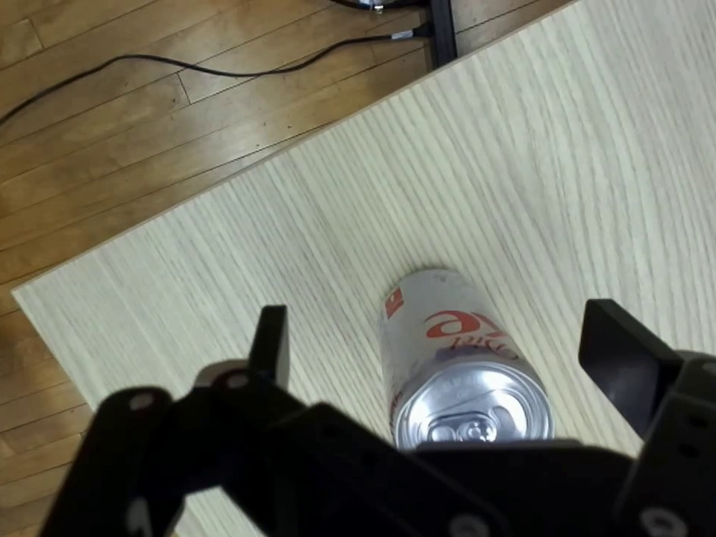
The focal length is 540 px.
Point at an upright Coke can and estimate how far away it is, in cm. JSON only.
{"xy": [459, 362], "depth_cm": 18.1}
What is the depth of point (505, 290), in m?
0.28
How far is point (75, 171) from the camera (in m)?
1.00
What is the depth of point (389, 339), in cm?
23.3
